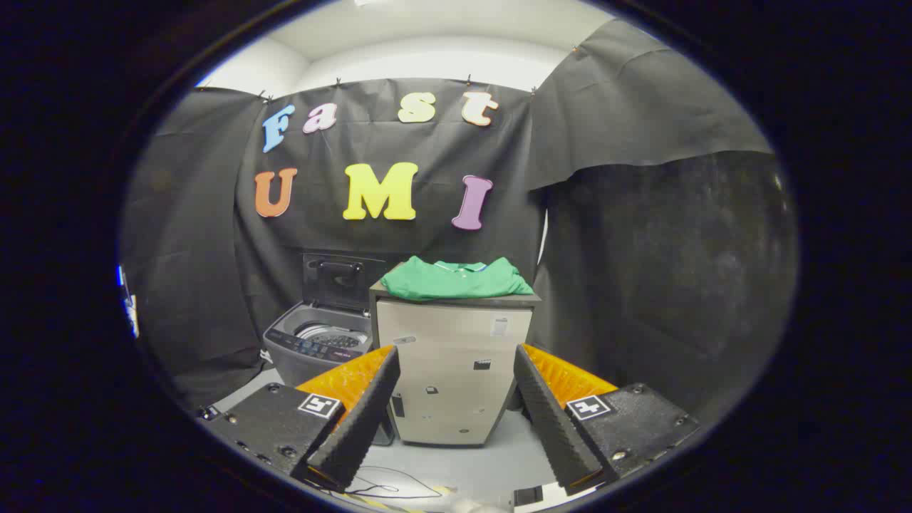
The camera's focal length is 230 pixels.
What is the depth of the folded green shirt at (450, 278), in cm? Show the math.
True size ≈ 33.1 cm
Edge pixels: (380, 278), (524, 278)
Size in pixels = 524 − 380 = 144 px
Distance from the camera = focal length × true size / size in pixels = 230 × 33.1 / 144 = 52.9 cm
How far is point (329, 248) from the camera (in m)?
1.01
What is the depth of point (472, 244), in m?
1.08
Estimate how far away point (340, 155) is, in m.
0.94
